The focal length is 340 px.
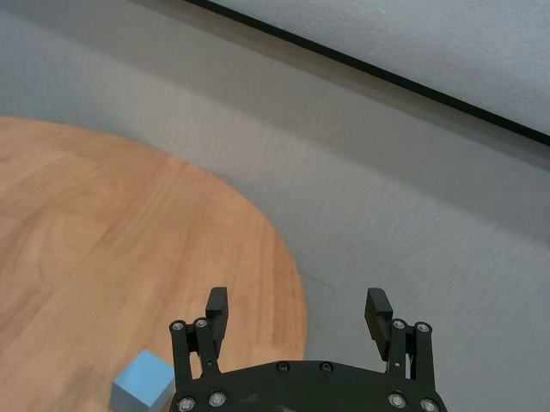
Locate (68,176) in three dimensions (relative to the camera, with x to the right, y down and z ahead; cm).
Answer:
(-27.0, -4.1, 43.9)

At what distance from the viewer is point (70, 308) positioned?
11.02 inches

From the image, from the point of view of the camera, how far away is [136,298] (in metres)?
0.311

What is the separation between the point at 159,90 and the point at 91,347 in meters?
0.428

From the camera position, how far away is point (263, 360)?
0.978 feet

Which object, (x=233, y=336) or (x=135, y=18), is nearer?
(x=233, y=336)

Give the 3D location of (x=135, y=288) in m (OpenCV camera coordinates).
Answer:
(-0.132, 0.077, 0.320)

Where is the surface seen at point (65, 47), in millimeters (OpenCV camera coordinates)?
(-356, -273, 571)

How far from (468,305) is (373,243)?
19.3 cm

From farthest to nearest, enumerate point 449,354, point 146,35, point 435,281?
point 449,354 → point 435,281 → point 146,35

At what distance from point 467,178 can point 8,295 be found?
550 millimetres

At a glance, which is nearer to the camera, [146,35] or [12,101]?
[146,35]

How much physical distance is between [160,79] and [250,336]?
1.431 feet

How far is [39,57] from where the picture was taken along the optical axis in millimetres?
591

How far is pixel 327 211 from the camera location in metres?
0.564

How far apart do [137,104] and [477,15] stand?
51.0 cm

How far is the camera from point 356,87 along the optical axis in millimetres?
479

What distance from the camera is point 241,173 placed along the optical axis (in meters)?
0.579

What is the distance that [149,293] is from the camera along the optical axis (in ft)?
1.050

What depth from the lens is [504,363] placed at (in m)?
0.589

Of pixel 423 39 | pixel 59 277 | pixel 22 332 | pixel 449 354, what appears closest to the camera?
pixel 22 332

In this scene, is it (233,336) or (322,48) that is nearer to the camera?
(233,336)

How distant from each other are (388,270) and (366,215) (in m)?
0.108
